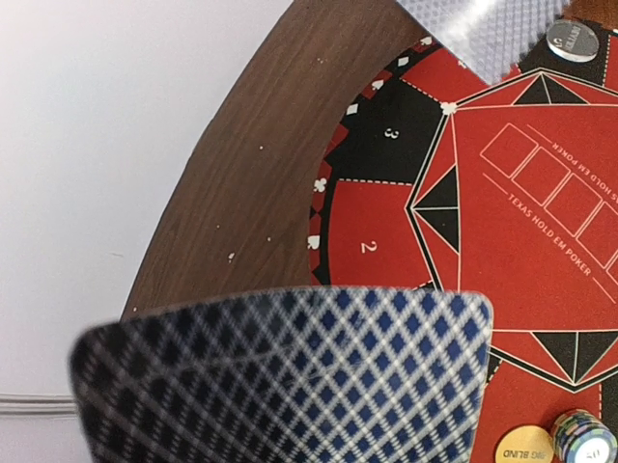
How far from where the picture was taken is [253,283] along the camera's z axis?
34.0cm

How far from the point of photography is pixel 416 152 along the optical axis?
287 millimetres

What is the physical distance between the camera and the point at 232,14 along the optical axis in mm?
408

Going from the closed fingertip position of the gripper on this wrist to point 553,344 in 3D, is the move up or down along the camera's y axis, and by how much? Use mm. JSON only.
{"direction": "down", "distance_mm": 27}

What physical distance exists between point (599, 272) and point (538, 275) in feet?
0.178

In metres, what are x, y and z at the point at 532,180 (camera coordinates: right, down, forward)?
(0.180, -0.051, 0.230)

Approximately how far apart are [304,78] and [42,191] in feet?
1.232

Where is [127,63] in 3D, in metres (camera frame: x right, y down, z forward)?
(-0.250, -0.234, 0.333)

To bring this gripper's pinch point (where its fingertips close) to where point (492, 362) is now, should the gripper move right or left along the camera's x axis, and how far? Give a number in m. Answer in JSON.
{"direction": "right", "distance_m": 0.133}

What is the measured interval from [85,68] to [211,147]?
0.214 meters

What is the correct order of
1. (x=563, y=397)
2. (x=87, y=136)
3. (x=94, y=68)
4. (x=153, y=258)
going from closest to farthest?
(x=563, y=397) → (x=94, y=68) → (x=87, y=136) → (x=153, y=258)

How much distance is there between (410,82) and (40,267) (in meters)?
0.530

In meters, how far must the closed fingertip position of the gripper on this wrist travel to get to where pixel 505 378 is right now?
0.189

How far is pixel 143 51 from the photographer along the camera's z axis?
0.341m

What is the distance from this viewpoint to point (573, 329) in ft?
0.620

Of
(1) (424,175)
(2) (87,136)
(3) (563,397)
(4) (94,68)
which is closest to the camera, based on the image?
(3) (563,397)

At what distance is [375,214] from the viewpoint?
29.2cm

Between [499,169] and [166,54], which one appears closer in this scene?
[499,169]

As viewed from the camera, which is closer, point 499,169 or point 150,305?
point 499,169

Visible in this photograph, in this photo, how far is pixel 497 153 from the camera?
250mm

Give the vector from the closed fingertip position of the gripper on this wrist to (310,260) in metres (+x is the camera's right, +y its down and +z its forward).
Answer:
(-0.009, -0.033, 0.218)

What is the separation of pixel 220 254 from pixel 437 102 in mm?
293

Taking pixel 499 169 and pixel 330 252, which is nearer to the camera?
pixel 499 169

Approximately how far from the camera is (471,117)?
0.269 m

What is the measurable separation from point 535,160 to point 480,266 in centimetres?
10.7

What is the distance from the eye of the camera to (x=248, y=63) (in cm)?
46.0

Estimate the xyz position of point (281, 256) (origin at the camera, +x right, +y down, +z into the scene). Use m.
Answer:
(-0.038, 0.016, 0.331)
